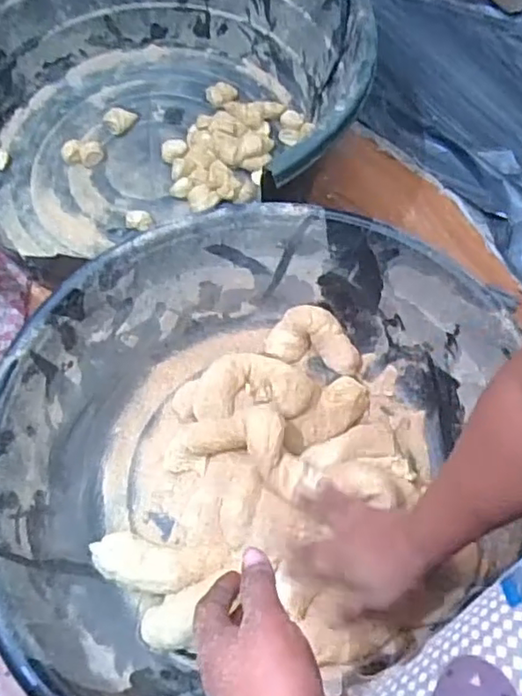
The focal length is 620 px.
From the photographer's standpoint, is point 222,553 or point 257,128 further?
point 257,128

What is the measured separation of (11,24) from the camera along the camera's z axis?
0.962 meters

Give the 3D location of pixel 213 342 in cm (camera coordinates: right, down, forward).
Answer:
(-6.2, -0.8, 82.2)

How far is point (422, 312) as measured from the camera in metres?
0.723

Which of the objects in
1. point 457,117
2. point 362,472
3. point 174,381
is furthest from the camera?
point 457,117

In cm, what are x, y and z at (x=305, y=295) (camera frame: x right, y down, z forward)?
(5.7, -6.9, 79.7)

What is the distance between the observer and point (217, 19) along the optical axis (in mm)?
1024

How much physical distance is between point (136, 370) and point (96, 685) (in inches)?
14.06

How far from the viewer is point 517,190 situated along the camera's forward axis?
0.898 metres

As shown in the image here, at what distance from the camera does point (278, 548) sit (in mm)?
668

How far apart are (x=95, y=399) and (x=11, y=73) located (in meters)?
0.598

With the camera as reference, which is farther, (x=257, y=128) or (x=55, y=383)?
(x=257, y=128)

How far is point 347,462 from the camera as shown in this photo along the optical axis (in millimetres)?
697

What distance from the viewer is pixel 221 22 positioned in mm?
1024

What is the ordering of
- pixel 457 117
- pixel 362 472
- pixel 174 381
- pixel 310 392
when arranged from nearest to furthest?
pixel 362 472
pixel 310 392
pixel 174 381
pixel 457 117

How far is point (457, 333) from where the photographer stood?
69.9 cm

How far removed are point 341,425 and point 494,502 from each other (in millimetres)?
309

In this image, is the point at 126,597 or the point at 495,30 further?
the point at 495,30

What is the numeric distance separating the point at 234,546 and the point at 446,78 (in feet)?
2.672

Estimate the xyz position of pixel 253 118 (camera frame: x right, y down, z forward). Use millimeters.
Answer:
(-11, -363, 968)

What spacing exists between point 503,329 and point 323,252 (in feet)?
0.746

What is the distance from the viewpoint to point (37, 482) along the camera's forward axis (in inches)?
26.17

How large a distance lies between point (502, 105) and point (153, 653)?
0.926m
